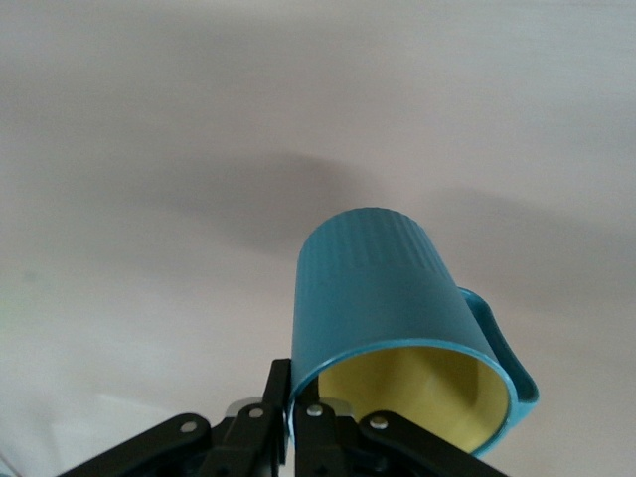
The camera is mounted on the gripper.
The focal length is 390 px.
The range from the camera to the point at x=434, y=368 is 19 cm.
The distance from the camera to the point at x=584, y=318 is 33 cm.
The z-distance from the camera to the cup located at x=393, y=329 is 12 cm.
Between the point at x=562, y=225 and the point at x=0, y=238, the one lying at greater depth is the point at x=0, y=238.
The Euclidean distance from the cup located at x=393, y=329 to the point at x=562, y=225 measures 24 cm.
For the point at x=539, y=343 versus the point at x=173, y=85, the deeper object is the point at x=539, y=343.
In camera coordinates, the point at x=420, y=236 has a depth of 19 cm.
